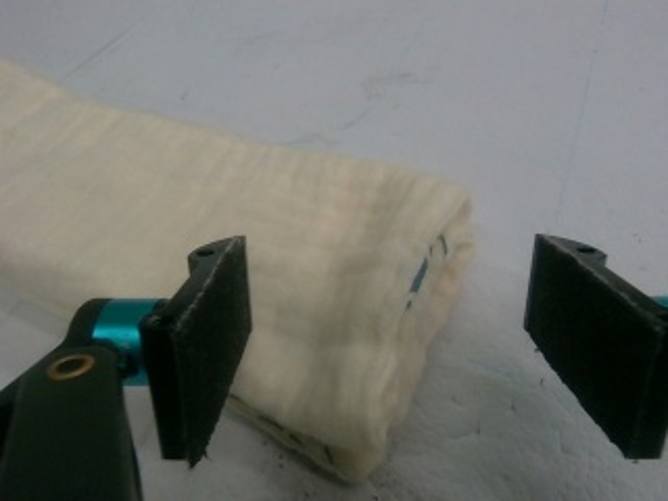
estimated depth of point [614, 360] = 6.9 cm
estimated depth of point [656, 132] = 14.8 cm
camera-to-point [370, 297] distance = 9.2 cm
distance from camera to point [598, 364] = 7.3 cm
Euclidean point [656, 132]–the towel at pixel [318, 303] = 13.1 cm
